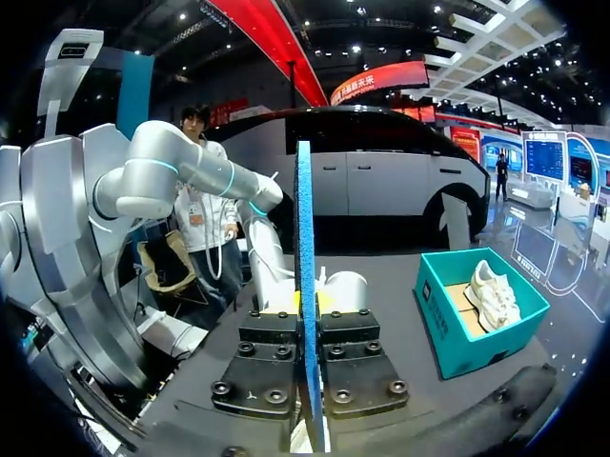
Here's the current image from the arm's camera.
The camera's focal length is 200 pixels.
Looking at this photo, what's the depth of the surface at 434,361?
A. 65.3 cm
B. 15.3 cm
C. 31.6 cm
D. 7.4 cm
C
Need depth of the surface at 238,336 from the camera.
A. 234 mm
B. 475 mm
B
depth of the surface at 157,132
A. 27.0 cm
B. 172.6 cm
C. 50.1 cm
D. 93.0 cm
A
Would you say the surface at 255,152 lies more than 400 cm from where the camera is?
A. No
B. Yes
A
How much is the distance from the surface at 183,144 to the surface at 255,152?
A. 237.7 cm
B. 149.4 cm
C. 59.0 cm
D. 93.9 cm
A
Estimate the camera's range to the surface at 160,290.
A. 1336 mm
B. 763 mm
A
